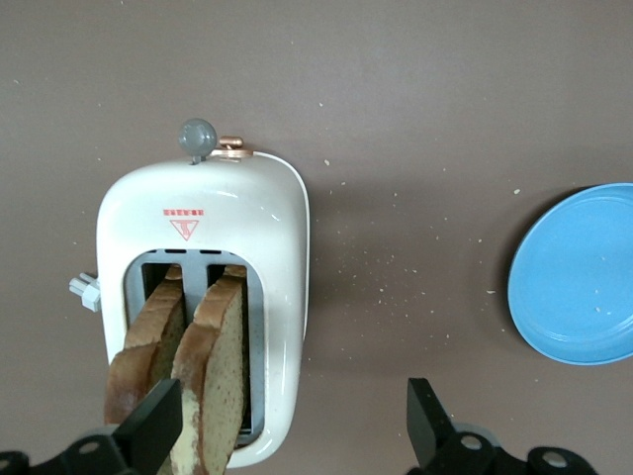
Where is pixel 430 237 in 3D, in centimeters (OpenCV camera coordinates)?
(11.7, -0.5, 40.2)

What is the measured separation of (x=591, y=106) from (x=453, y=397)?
0.34 metres

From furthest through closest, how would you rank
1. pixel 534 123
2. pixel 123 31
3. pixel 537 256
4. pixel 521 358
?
pixel 521 358, pixel 537 256, pixel 534 123, pixel 123 31

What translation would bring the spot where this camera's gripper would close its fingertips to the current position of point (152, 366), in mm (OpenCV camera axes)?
(-77, 3, 36)

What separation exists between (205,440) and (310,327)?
23.9 centimetres

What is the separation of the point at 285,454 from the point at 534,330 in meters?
0.33

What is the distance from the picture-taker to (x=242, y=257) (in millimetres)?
238

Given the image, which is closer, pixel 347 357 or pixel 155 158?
pixel 155 158

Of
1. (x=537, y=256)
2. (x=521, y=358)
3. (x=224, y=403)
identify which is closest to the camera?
(x=224, y=403)

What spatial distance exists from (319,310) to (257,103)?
223 mm

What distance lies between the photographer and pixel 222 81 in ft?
1.19

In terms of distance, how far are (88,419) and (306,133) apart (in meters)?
0.42

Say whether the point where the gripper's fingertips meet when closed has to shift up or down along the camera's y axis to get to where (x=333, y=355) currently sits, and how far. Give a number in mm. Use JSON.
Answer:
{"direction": "down", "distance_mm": 68}

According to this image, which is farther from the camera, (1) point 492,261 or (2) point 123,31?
(1) point 492,261

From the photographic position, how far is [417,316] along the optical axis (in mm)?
426

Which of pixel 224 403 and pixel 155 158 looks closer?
pixel 224 403

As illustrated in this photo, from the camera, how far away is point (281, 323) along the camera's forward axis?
0.826ft

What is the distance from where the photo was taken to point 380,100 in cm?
36.7

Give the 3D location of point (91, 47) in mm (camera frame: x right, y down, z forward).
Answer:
(-212, -181, 352)

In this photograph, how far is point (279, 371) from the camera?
260 millimetres

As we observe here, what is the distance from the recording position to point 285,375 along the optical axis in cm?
26.4

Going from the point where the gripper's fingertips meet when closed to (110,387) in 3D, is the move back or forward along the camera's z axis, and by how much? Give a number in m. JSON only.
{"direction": "forward", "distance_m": 0.023}

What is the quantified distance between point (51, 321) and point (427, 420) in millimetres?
450

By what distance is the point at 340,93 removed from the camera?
36.5cm

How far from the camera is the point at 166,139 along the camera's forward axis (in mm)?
374

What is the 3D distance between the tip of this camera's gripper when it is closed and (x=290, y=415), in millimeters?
132

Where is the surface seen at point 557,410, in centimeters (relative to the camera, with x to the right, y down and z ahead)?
(28.8, 20.4, 46.0)
